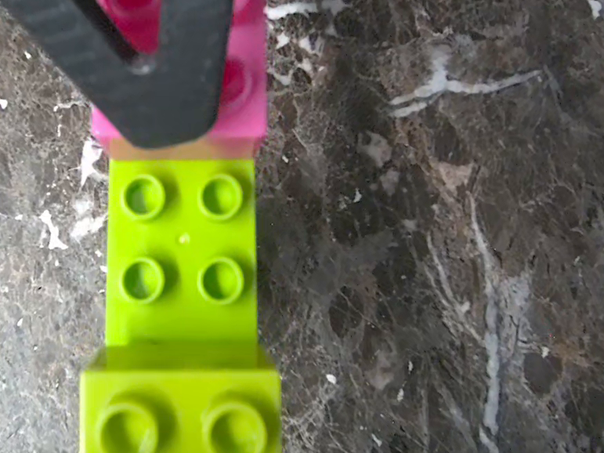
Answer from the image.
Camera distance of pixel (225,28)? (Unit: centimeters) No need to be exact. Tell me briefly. Estimated at 7 cm.
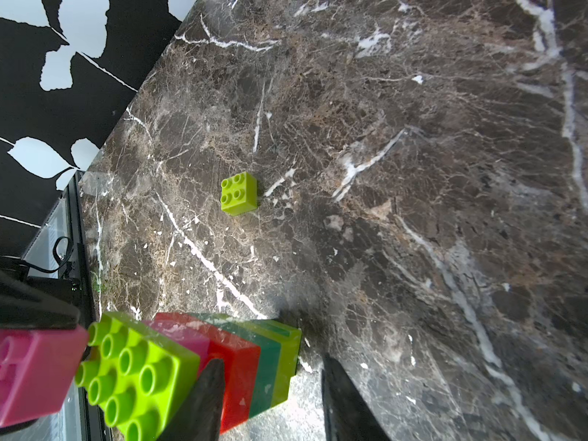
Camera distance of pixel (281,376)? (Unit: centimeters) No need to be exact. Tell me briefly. Estimated at 14 cm.
